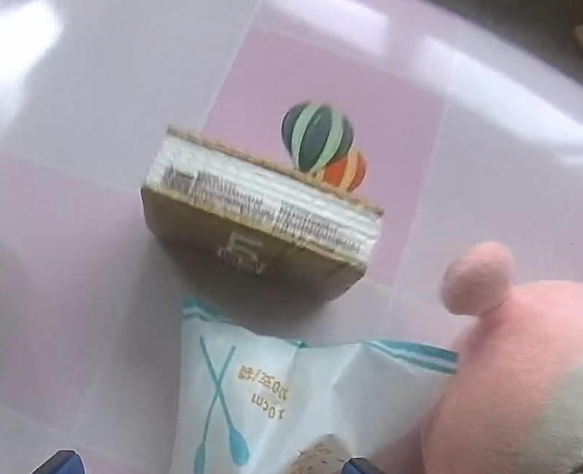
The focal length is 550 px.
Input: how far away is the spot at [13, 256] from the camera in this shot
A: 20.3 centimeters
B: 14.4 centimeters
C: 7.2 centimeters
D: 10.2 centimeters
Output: A
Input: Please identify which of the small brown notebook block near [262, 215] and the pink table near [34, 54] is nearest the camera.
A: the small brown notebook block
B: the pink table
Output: A
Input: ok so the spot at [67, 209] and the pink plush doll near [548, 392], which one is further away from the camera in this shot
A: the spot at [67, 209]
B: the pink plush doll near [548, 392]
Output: A
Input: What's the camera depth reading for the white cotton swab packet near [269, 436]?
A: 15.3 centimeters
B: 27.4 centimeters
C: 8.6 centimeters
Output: A
